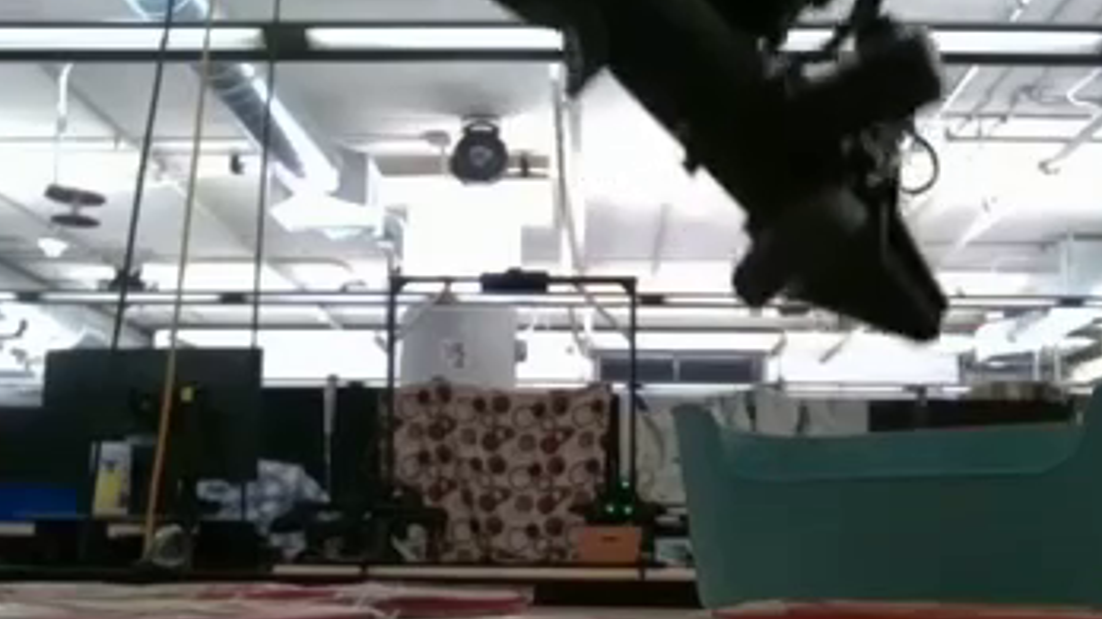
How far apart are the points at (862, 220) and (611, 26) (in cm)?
14.9
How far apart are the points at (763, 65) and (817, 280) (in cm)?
10.0
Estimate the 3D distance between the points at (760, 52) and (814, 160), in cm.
5.6
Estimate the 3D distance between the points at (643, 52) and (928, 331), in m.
0.183
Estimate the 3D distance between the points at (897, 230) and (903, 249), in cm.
1.0
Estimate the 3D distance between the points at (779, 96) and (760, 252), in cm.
8.5
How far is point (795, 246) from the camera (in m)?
0.414
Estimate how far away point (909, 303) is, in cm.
47.4
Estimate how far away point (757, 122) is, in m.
0.463
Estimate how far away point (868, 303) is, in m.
0.477
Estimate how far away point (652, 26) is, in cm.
45.9
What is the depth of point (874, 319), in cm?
48.1
